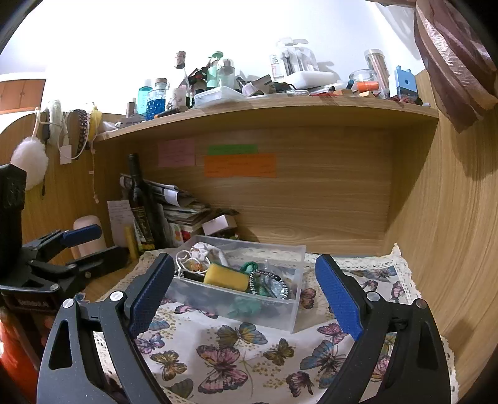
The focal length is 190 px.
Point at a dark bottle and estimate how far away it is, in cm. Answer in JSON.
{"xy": [147, 222], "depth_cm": 42.5}
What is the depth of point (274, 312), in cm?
24.4
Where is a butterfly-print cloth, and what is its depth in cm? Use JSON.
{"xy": [203, 356], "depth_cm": 20.5}
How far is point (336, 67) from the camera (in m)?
0.372
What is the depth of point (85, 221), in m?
0.358
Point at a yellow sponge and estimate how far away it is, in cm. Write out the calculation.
Pixel: (218, 275)
Opposite edges: (205, 272), (248, 282)
Span in the image = sqrt((248 - 205)**2 + (282 - 272)**2) = 44 px
Real span ~ 6.7 cm
Depth = focal length * real span / span in the image = 190 * 6.7 / 44 = 28.9 cm
